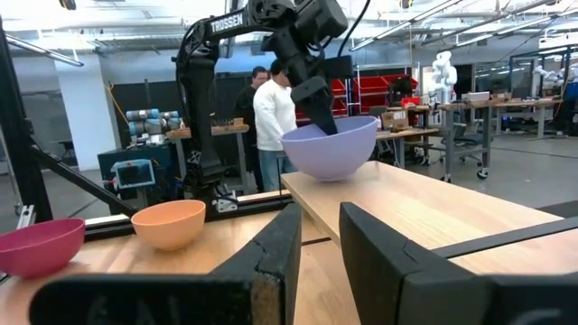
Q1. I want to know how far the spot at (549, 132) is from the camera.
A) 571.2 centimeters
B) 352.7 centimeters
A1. A

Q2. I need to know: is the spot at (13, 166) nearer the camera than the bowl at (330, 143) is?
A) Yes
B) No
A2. B

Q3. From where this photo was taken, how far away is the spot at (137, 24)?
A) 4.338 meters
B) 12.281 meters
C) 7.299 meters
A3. A

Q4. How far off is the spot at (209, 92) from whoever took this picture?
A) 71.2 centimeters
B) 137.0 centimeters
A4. A

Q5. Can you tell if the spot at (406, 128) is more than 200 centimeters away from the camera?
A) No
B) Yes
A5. B

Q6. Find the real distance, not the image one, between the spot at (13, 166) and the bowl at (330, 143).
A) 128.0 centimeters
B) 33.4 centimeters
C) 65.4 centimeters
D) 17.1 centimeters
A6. C

